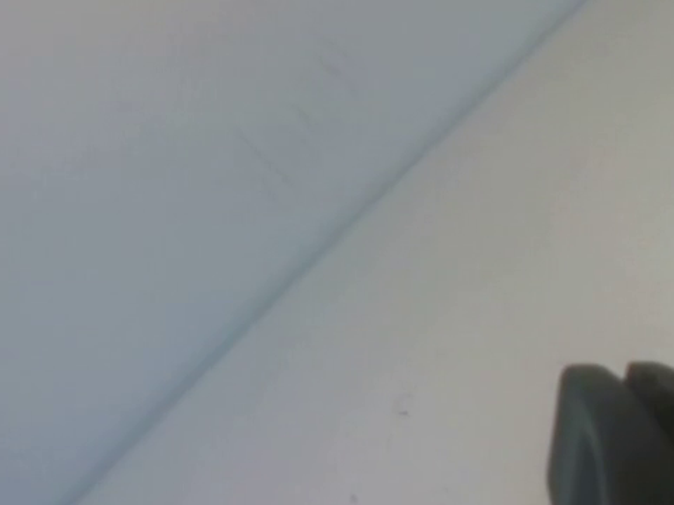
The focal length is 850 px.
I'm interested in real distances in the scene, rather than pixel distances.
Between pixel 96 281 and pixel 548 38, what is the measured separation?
0.454 m

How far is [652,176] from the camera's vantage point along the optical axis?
517mm

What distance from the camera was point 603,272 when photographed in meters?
0.491

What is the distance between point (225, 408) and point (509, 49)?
40.7cm

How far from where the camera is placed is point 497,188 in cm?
65.5

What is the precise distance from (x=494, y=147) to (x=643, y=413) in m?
0.622

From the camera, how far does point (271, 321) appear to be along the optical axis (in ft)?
2.715

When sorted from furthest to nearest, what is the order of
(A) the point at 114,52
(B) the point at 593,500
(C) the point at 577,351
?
(A) the point at 114,52
(C) the point at 577,351
(B) the point at 593,500

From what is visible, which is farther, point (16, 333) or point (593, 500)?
point (16, 333)

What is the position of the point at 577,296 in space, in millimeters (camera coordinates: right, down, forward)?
(137, 25, 495)

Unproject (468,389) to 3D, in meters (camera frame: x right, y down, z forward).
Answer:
(0.079, 0.083, 0.517)

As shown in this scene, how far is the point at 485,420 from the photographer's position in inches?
19.05

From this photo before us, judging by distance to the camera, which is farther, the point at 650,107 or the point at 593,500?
the point at 650,107

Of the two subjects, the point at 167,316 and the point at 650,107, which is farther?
the point at 167,316

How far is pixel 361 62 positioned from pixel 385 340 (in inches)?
9.65

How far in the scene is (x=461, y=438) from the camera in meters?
0.491

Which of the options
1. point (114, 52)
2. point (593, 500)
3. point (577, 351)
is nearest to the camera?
point (593, 500)

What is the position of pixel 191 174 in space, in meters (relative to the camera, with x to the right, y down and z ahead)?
(-0.126, -0.067, 0.733)

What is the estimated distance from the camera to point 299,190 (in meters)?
0.769

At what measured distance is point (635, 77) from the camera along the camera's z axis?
61.0 cm

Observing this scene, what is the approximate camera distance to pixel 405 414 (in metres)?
0.550

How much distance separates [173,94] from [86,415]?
0.341m

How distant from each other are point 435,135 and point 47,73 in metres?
0.338
